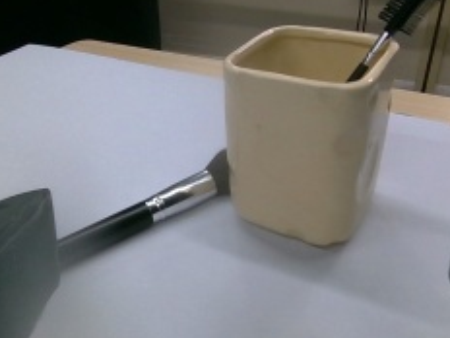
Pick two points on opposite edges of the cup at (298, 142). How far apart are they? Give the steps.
Actual size ≈ 12.9 cm
Opposite edges: (286, 233), (314, 27)
Size in pixels = sqrt((314 - 286)^2 + (233 - 27)^2) = 208 px
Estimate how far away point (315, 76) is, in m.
0.28
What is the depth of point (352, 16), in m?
1.40
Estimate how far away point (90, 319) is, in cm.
22.9
